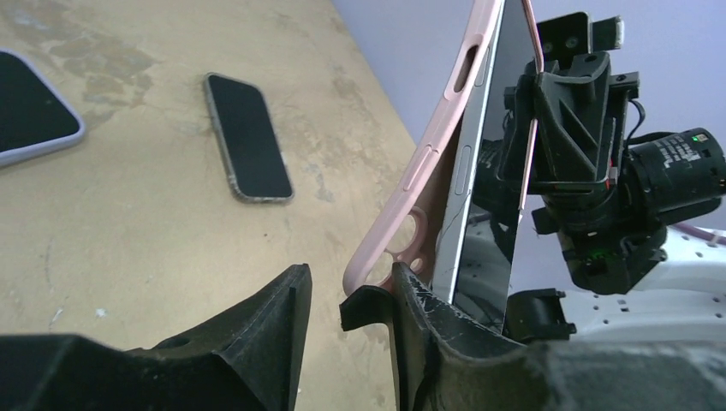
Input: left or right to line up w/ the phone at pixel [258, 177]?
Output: Left
